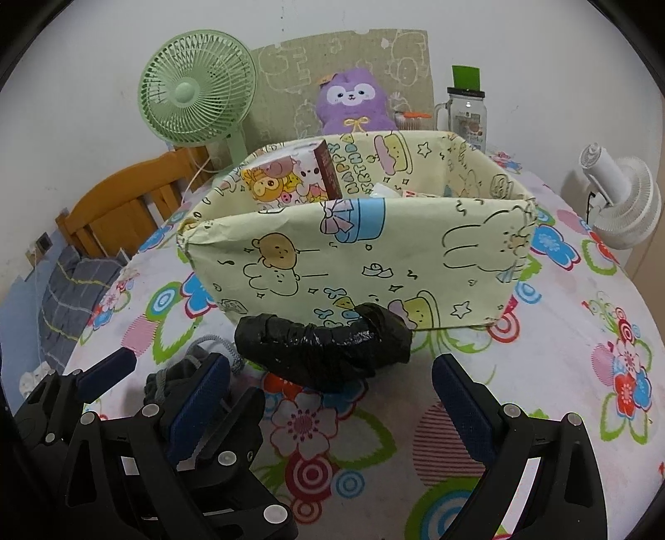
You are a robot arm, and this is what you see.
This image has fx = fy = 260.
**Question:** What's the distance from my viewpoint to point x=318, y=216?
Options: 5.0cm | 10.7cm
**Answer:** 10.7cm

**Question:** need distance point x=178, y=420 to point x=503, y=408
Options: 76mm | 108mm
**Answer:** 108mm

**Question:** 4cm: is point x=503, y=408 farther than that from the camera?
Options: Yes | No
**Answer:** Yes

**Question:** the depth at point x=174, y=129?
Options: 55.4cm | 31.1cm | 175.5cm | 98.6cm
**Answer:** 31.1cm

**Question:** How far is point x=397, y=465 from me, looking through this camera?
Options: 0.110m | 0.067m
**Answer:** 0.110m

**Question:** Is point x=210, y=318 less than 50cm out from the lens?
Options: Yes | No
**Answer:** Yes

